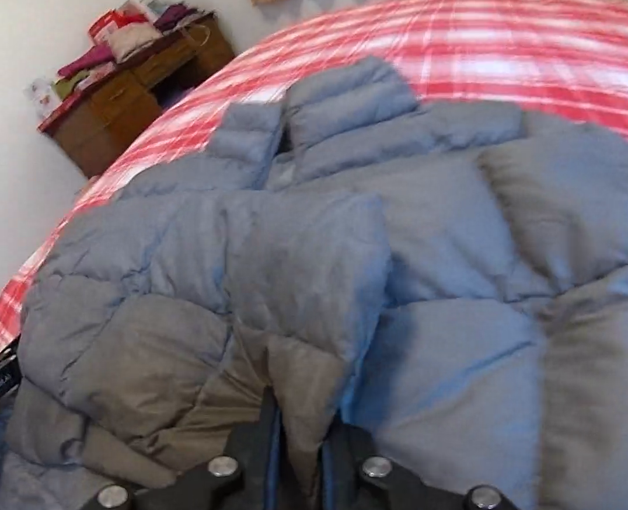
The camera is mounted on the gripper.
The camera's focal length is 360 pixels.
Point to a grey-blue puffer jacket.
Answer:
(453, 272)
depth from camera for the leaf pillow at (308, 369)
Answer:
no leaf pillow in view
